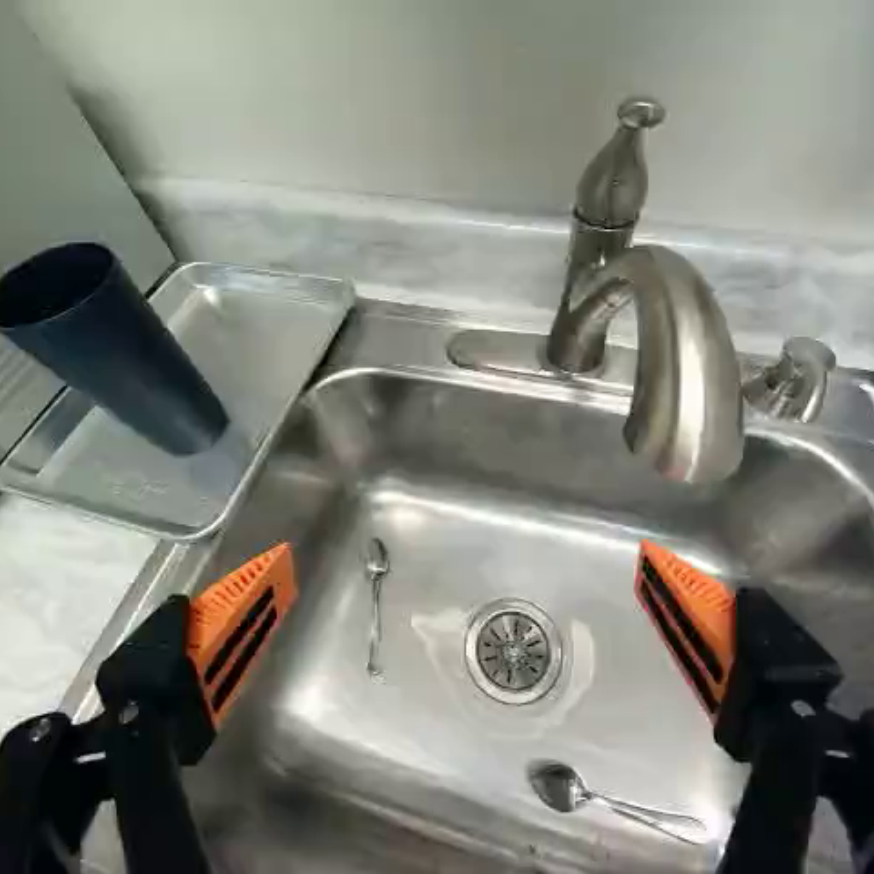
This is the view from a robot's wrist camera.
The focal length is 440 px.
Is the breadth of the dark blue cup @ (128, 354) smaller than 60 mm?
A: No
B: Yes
A
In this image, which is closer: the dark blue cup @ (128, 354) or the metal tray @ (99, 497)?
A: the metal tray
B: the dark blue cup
B
